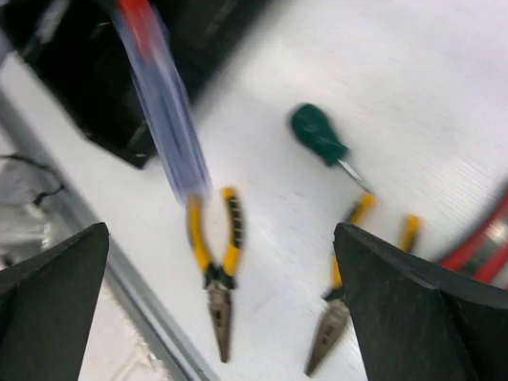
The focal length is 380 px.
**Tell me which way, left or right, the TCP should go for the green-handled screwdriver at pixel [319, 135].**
right

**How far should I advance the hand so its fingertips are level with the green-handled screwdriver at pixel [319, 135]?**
~152 mm

